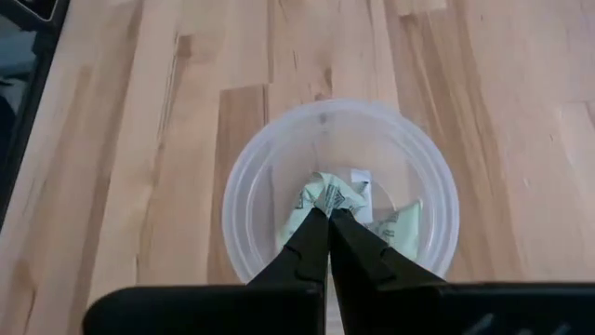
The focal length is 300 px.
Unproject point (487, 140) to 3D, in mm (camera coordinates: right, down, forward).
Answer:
(110, -17, 179)

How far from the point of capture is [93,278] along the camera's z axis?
8.07 inches

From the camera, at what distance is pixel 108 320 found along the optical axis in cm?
3.6

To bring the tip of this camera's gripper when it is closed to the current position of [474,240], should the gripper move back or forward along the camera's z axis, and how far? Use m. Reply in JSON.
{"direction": "forward", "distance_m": 0.054}

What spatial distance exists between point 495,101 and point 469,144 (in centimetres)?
3.3

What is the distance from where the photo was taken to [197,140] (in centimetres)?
22.3

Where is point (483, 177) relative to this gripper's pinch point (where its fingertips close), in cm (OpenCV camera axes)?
(9.3, -1.4, 6.3)

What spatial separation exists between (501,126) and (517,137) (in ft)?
0.035

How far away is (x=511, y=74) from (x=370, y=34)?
97mm

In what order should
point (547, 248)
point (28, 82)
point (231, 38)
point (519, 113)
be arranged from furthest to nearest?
1. point (28, 82)
2. point (231, 38)
3. point (519, 113)
4. point (547, 248)

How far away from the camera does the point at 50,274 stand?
0.213m

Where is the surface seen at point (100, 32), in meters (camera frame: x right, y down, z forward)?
(-0.195, -0.132, 0.288)

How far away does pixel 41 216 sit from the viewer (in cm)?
23.2

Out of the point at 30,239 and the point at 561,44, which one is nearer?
the point at 561,44

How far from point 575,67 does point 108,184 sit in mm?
325

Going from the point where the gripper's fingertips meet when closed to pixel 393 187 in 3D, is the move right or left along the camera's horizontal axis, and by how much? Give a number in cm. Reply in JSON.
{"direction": "right", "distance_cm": 4.4}

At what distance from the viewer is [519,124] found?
0.178 m

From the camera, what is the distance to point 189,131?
0.747 ft

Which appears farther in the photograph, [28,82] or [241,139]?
[28,82]

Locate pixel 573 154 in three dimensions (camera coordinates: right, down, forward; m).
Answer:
(0.150, -0.008, 0.166)

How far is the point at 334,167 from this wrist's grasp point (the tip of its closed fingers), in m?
0.086

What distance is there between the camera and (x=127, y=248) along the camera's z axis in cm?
20.7

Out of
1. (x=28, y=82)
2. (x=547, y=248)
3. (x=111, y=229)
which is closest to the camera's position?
(x=547, y=248)

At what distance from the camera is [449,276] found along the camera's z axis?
0.525 ft

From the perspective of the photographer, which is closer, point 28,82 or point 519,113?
point 519,113

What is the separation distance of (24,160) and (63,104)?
0.186 ft

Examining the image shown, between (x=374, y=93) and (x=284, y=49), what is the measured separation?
8.0cm
